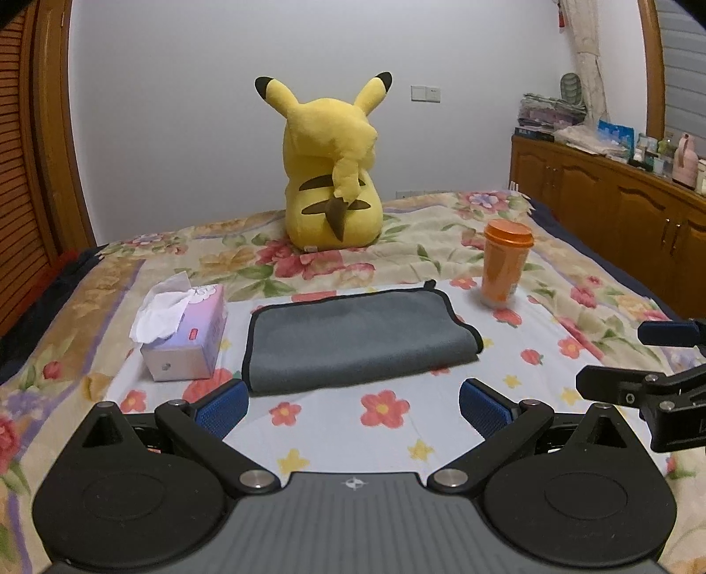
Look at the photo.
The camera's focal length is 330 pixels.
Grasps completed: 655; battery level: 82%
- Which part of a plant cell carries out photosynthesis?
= The chloroplast
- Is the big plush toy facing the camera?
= No, the plush toy has its back to the camera.
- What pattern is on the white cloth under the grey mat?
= Red flowers and yellow stars
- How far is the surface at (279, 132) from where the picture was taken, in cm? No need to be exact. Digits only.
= 147
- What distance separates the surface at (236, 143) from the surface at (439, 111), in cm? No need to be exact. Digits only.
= 111
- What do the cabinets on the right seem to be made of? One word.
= Wood
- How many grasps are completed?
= 655 grasps
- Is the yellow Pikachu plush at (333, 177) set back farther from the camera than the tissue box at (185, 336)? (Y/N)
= Y.
